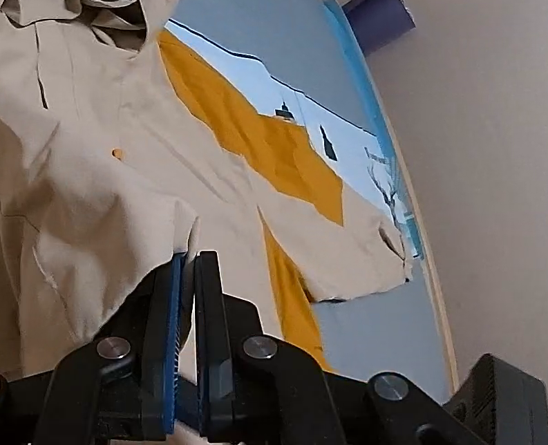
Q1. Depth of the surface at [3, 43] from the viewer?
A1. 227 mm

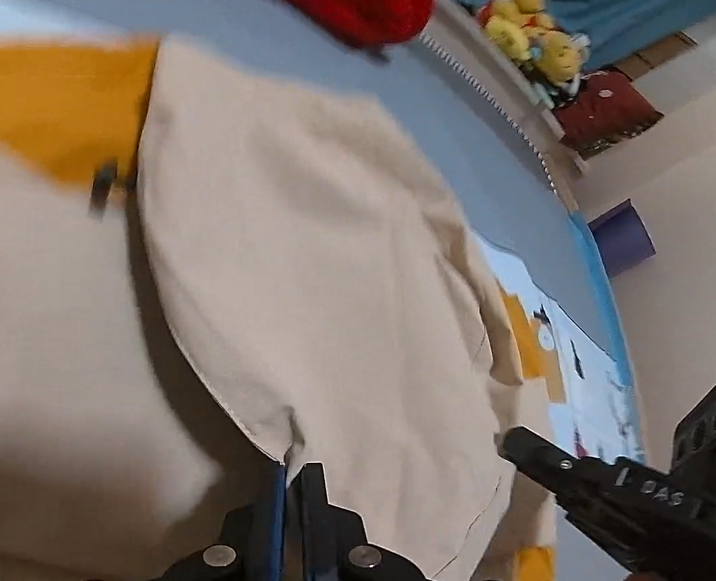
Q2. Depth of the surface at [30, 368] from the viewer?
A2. 121 mm

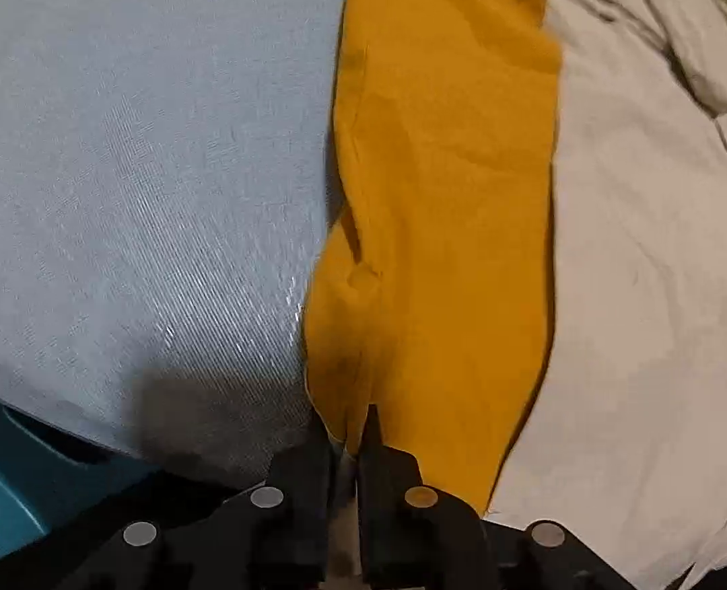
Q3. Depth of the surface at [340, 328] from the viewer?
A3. 126 mm

